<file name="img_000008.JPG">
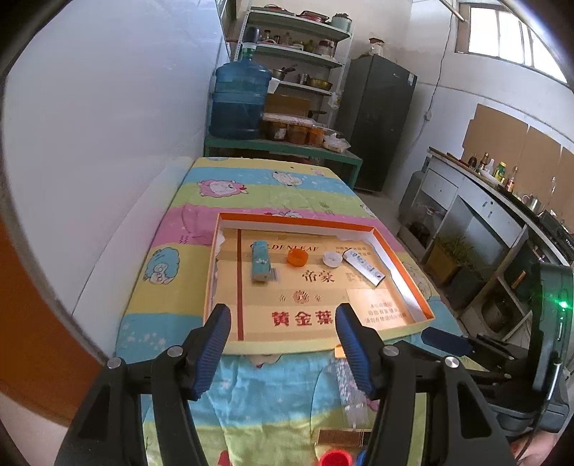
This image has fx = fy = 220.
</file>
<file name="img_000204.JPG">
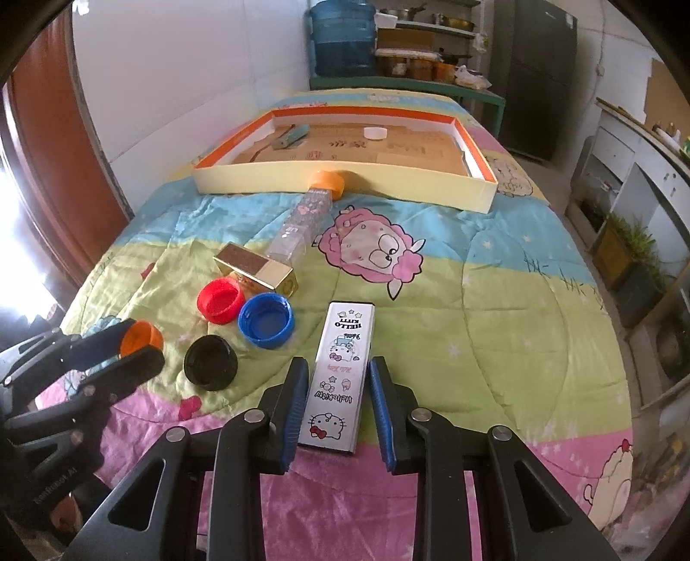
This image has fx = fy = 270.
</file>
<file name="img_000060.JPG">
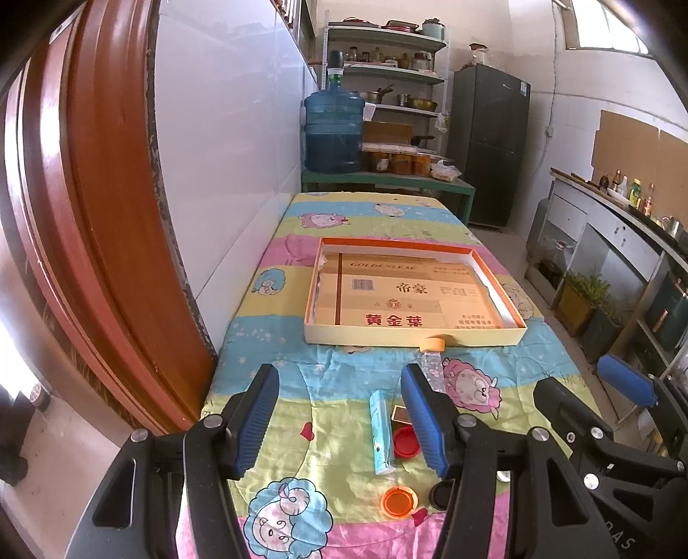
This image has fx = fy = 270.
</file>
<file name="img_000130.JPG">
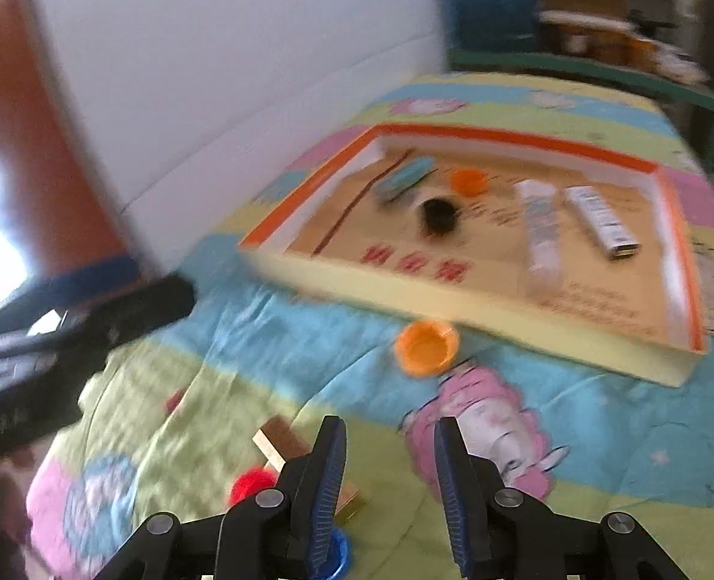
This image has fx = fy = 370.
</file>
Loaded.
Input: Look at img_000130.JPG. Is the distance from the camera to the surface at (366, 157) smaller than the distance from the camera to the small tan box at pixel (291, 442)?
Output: No
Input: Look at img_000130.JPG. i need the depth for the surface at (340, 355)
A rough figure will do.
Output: 214 mm
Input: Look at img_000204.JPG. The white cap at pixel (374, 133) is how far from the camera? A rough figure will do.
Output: 297 mm
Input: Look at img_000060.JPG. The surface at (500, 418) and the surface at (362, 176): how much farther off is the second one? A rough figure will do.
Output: 827 mm
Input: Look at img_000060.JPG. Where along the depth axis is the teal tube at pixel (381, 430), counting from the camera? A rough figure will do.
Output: 218 mm
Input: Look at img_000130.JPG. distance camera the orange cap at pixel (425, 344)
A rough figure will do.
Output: 200 mm
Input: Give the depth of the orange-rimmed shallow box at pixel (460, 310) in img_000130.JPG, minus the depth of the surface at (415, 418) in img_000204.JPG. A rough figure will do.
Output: 116 mm
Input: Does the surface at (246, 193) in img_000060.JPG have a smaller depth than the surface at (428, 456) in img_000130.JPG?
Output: No
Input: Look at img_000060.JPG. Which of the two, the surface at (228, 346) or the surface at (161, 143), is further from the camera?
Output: The surface at (228, 346)
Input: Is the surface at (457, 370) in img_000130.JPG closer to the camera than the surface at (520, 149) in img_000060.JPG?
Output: Yes
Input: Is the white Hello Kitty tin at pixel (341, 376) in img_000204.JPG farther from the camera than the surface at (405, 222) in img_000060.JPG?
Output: No
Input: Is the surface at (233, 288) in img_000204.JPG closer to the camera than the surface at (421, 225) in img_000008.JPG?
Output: Yes
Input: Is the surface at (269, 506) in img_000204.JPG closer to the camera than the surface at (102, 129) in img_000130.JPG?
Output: Yes
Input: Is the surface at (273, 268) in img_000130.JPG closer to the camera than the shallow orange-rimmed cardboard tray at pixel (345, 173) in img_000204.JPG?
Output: No
